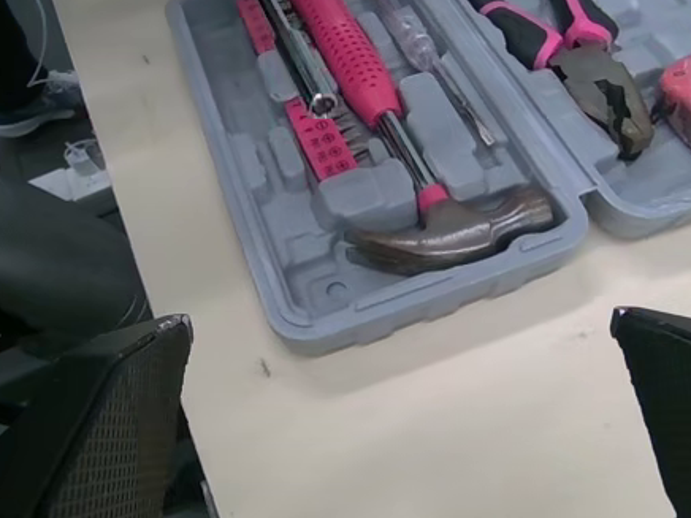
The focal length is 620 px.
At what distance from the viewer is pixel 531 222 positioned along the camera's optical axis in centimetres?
22.5

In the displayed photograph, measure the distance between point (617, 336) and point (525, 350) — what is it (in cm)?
11.9

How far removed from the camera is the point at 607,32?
0.27 m

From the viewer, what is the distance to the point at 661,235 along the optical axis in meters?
0.24

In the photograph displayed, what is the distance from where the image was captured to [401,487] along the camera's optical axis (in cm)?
19.6

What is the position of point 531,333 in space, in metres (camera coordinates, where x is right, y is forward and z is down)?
(0.066, 0.220, 0.027)

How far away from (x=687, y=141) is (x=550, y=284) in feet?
0.28

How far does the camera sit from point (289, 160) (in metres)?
0.25

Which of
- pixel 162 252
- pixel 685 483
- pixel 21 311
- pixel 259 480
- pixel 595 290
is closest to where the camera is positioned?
pixel 685 483

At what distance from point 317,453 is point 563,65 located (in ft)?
0.62

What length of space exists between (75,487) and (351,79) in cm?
23.2

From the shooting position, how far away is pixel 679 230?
0.24 m

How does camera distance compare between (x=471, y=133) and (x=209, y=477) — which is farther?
(x=471, y=133)

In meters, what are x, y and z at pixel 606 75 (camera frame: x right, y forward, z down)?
(0.109, 0.259, -0.076)

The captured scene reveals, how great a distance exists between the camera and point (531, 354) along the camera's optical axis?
21.5cm

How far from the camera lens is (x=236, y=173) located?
246 millimetres

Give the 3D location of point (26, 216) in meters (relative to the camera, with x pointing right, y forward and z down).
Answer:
(-0.198, 0.384, -0.026)

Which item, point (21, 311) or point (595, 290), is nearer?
point (595, 290)

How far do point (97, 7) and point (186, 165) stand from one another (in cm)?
13.3

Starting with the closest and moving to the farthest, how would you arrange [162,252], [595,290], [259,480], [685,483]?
1. [685,483]
2. [259,480]
3. [595,290]
4. [162,252]

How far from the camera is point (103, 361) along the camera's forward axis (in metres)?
0.08

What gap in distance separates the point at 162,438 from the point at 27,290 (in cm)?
33.2

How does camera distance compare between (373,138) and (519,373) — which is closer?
(519,373)
